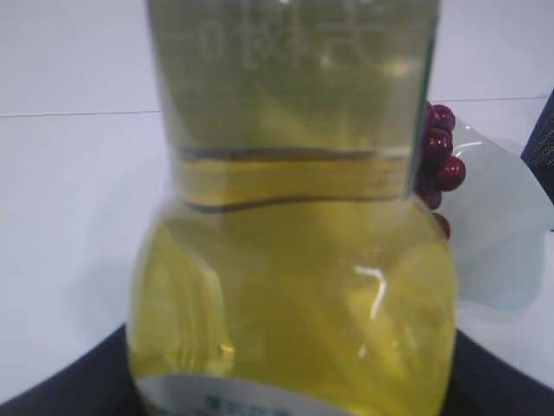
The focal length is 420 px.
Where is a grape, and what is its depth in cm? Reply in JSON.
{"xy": [451, 175], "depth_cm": 21.5}
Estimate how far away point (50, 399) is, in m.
0.064
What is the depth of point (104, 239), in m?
0.278
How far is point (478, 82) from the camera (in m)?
0.508
